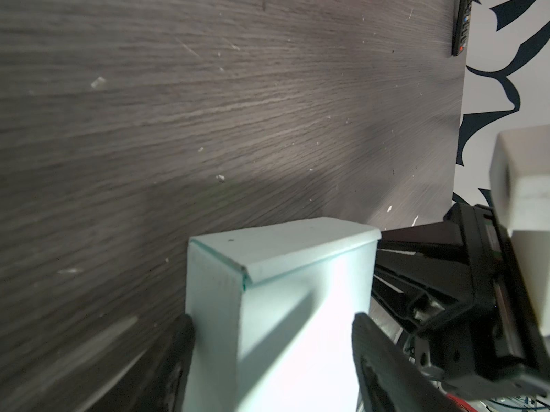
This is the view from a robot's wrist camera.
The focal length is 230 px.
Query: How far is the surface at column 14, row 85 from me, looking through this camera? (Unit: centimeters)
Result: 6cm
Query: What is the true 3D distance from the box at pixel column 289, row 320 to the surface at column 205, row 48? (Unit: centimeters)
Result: 11cm
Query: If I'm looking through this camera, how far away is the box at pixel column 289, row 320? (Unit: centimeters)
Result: 9cm
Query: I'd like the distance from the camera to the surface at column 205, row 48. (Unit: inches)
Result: 4in
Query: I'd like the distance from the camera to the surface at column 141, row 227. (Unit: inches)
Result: 3in
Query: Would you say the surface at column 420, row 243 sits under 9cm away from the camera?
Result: No
